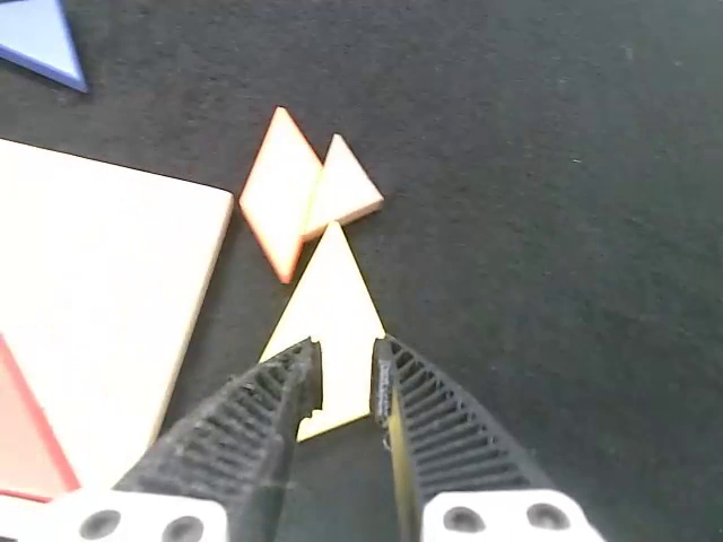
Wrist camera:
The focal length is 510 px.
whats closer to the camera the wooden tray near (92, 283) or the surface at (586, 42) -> It's the wooden tray near (92, 283).
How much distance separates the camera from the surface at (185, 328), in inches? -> 6.6 in from the camera.
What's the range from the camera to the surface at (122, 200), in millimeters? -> It's roughly 182 mm from the lens.
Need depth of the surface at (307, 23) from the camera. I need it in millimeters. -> Approximately 224 mm.
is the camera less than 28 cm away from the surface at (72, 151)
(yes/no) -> yes
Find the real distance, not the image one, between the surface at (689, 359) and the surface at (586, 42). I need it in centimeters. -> Straight line: 14.8 cm.
